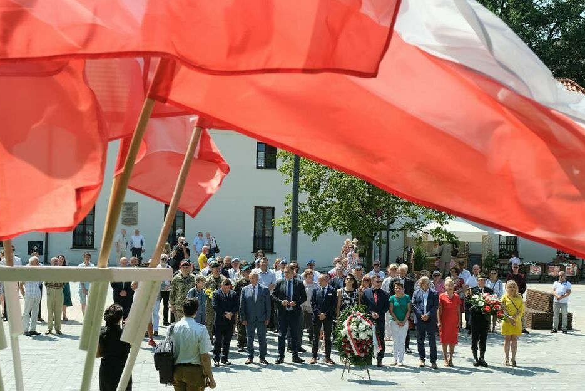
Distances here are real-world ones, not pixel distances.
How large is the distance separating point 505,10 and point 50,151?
48.5m

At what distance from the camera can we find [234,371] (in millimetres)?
15479

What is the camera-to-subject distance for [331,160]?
12.9ft

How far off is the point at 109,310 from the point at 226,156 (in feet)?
99.7

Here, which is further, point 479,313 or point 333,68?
point 479,313

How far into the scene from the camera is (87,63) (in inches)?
168

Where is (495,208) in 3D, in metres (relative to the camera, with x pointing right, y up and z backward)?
(0.95, -0.06, -3.83)

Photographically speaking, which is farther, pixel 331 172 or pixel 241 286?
pixel 331 172

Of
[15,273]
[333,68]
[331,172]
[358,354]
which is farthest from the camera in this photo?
[331,172]

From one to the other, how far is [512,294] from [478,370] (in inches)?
72.6

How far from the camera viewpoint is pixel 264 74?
12.8 ft

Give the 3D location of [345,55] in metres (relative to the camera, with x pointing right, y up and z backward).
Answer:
(0.20, 0.52, -3.05)

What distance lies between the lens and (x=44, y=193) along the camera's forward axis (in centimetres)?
395

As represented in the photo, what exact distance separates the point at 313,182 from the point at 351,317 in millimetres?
9146

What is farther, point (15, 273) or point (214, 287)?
point (214, 287)

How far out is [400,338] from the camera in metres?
16.6

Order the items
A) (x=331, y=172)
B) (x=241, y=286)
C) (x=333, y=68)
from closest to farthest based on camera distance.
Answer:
(x=333, y=68) → (x=241, y=286) → (x=331, y=172)

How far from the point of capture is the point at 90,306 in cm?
377

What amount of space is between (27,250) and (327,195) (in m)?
18.8

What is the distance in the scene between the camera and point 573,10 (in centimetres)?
5092

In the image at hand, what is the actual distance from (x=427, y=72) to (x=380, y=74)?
0.73 feet

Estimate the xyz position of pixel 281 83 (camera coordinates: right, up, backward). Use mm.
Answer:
(-51, 539, -3950)

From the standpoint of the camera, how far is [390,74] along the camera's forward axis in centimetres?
388
